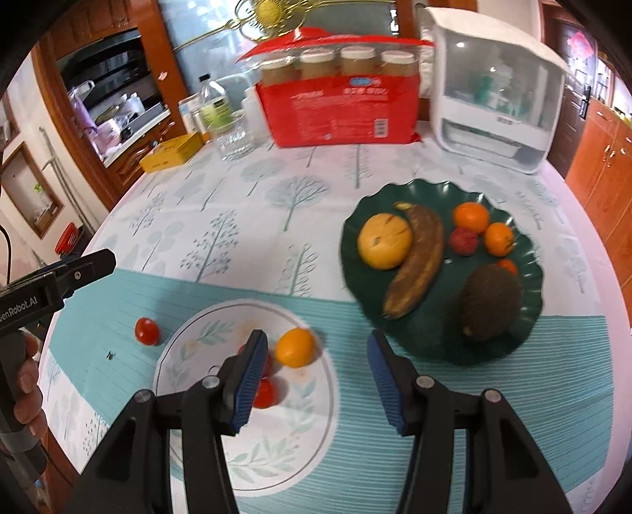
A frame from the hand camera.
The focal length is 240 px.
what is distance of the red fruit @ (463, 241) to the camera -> 22.2 centimeters
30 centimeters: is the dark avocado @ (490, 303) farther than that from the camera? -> no
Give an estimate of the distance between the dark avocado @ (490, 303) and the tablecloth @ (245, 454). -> 24.6 centimeters
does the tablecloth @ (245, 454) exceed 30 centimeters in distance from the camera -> no
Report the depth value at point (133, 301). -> 27.8 centimeters
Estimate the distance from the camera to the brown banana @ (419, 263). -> 20.5 centimeters
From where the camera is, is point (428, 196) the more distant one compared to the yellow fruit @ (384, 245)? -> yes
